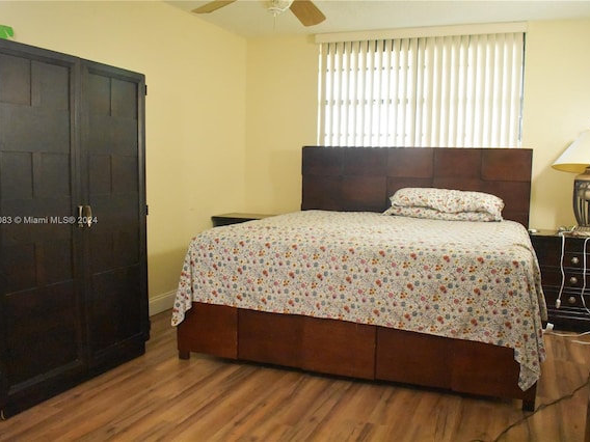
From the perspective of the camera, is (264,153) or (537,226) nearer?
(537,226)

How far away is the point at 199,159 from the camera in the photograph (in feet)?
15.9

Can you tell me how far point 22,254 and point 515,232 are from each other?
2828 mm

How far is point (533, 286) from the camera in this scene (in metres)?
2.59

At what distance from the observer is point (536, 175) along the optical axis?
4.64 metres

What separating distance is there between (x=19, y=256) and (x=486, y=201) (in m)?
3.19

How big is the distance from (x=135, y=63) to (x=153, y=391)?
2357mm

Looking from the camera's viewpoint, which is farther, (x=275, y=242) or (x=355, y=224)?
(x=355, y=224)

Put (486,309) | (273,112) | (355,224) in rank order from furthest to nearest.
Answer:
1. (273,112)
2. (355,224)
3. (486,309)

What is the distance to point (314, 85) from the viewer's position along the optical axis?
208 inches

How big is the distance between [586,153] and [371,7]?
1.96 meters

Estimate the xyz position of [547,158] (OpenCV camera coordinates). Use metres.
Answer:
(2.12, -0.53, 4.61)

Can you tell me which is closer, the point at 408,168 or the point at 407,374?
the point at 407,374

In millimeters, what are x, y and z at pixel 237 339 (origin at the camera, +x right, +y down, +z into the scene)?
(-339, 698, 3238)

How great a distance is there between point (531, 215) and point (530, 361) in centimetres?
239

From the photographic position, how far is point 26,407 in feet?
8.63

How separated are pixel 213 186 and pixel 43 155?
8.14 feet

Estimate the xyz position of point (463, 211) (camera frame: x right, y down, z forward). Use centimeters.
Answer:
(129, -8, 421)

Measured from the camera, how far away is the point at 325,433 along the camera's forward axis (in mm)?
2451

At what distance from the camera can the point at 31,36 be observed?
3168 millimetres

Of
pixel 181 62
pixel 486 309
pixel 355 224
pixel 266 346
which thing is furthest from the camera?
pixel 181 62

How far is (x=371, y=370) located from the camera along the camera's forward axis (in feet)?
9.74

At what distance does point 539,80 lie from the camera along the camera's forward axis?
459cm
